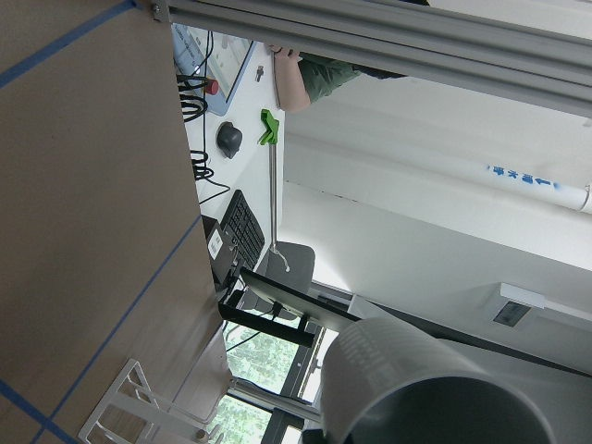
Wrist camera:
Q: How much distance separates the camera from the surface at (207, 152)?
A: Maybe 98.4 cm.
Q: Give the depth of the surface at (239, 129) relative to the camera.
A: The surface at (239, 129) sits about 110.8 cm away.
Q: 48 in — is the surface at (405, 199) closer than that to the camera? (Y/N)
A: N
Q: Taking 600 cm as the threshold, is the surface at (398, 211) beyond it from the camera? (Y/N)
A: N
